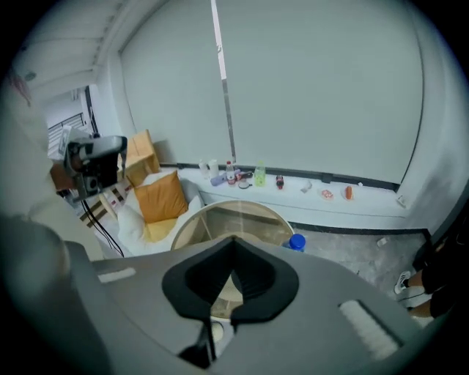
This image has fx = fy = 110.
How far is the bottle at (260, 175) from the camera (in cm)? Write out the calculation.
Physical span ≈ 19.8 cm
Endpoints: (260, 161), (260, 186)
Span in the image = 186 − 161 = 25 px
Depth = focal length × physical span / span in the image = 110 × 19.8 / 25 = 87.1 cm
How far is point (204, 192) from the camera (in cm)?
107.6
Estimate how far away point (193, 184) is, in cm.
102.4
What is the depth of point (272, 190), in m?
0.849
